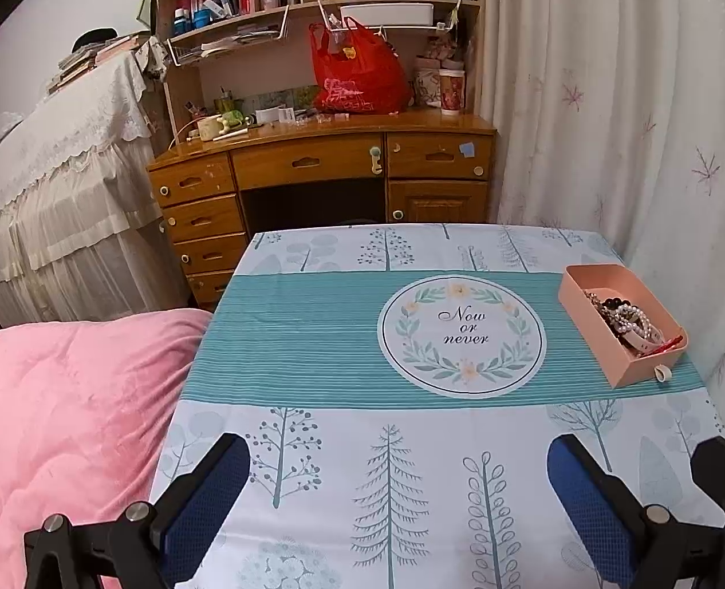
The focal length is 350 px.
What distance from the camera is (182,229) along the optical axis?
1210mm

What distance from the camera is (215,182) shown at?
1.101 m

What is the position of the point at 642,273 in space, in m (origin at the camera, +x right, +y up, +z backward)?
(0.465, 0.051, -0.456)

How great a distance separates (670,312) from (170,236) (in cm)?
149.8

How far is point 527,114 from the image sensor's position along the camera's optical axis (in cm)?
78.4

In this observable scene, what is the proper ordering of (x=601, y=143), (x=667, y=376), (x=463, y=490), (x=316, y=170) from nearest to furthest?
(x=463, y=490) → (x=667, y=376) → (x=601, y=143) → (x=316, y=170)

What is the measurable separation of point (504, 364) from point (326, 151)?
2.966 feet

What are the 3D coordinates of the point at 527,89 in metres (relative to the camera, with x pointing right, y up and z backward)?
(0.413, 0.562, -0.748)

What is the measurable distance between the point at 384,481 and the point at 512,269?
14.43 inches

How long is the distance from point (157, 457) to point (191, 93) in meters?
1.446

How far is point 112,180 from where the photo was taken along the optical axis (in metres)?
1.007

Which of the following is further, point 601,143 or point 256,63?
point 256,63

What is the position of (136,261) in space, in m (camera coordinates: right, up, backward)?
(-0.878, 0.151, -1.164)

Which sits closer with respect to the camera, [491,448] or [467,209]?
[491,448]

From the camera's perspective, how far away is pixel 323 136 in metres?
1.017

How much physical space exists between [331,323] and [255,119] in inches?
46.64

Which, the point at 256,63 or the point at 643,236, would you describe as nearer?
the point at 643,236

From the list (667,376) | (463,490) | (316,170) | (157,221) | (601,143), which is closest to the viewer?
(463,490)

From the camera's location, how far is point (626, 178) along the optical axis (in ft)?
1.638

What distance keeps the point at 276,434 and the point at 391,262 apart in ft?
1.008

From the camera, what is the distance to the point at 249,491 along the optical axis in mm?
276

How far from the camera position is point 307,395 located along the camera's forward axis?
0.357 m

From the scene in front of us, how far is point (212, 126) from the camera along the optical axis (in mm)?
1089
